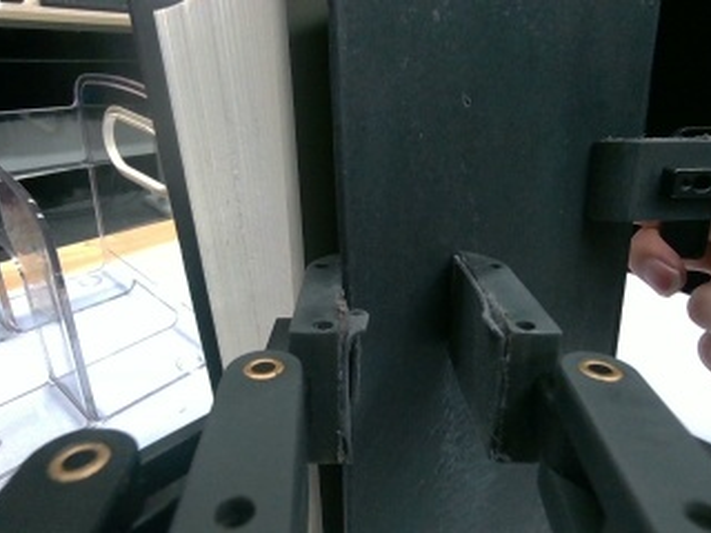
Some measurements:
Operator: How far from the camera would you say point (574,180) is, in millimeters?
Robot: 159
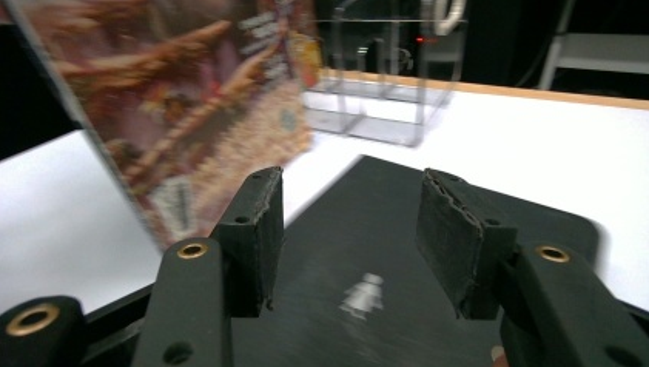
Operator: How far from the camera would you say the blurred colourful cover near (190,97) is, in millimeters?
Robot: 218
